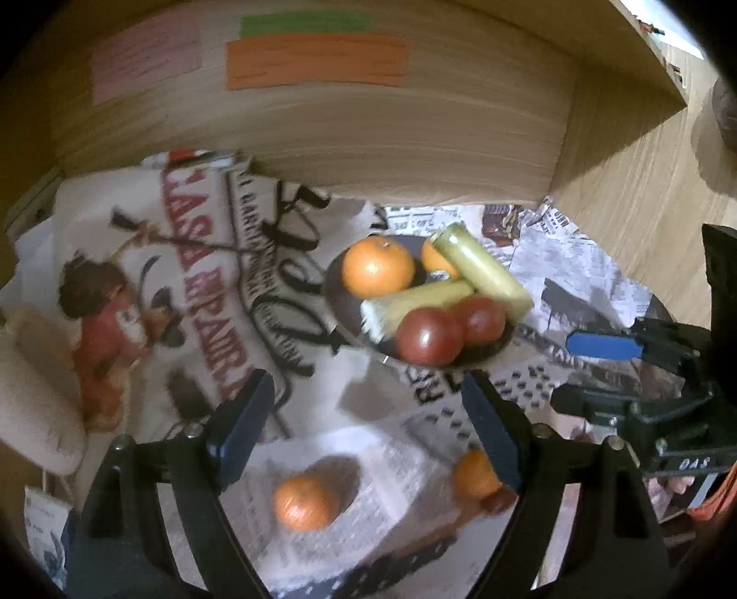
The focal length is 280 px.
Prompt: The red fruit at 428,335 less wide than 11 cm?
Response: yes

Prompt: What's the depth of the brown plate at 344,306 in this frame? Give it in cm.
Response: 25.2 cm

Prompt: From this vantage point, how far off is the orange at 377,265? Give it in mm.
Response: 241 mm

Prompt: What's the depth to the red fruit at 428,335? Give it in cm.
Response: 18.8 cm

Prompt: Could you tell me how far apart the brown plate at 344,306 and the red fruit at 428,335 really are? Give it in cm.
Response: 9.1 cm

